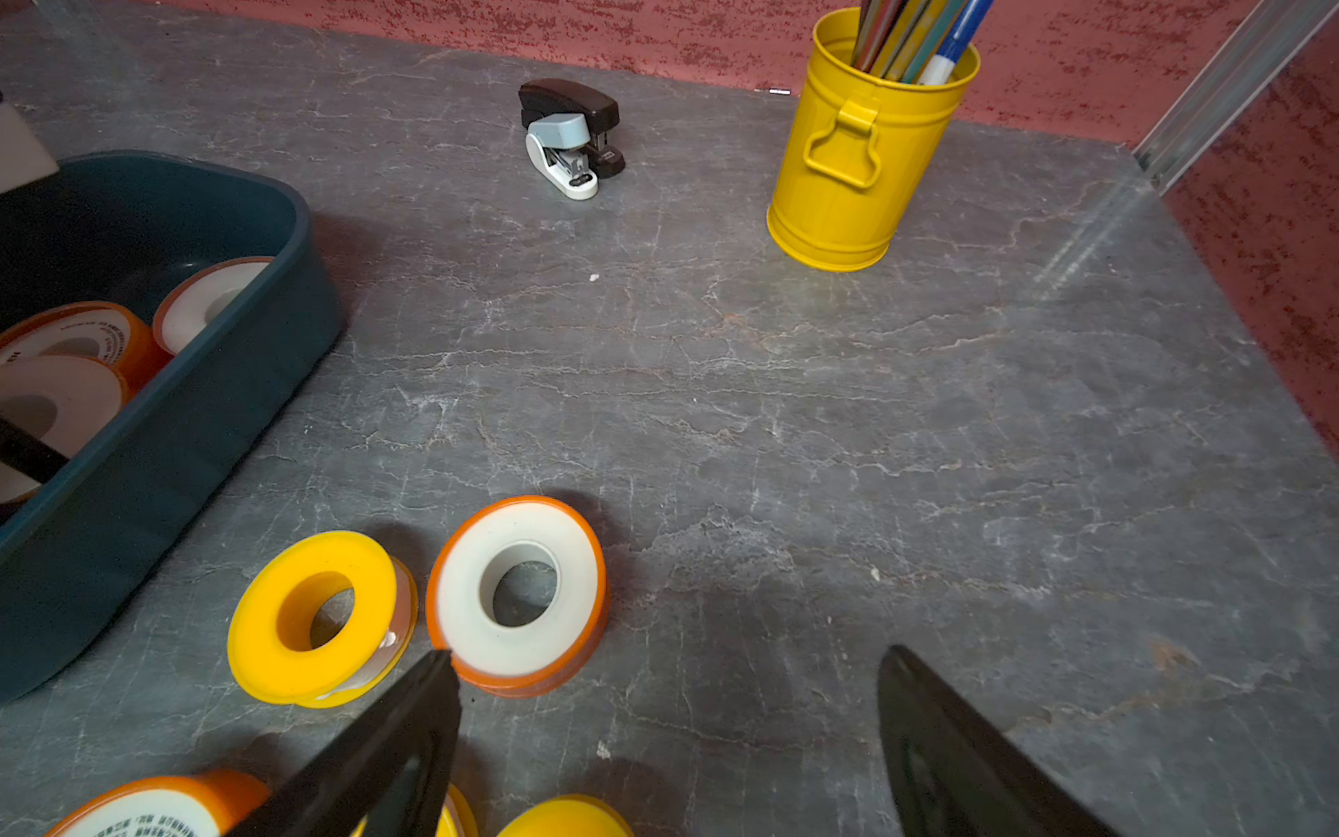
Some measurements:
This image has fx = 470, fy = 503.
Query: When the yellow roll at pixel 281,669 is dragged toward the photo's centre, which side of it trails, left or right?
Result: Left
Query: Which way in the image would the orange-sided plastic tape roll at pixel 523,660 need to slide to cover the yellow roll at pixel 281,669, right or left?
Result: Left
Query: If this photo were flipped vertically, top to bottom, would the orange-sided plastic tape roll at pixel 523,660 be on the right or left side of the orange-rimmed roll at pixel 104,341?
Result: Right
